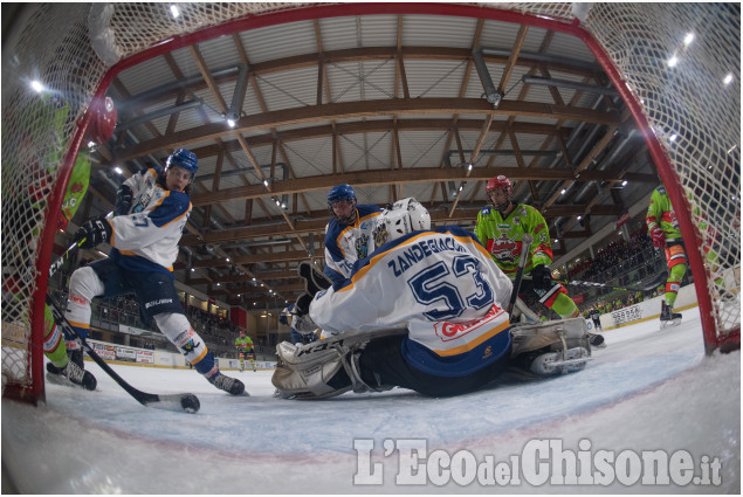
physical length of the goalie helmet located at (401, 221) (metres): 0.28
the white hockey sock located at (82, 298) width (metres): 0.17
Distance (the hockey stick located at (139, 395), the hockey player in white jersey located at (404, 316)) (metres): 1.16
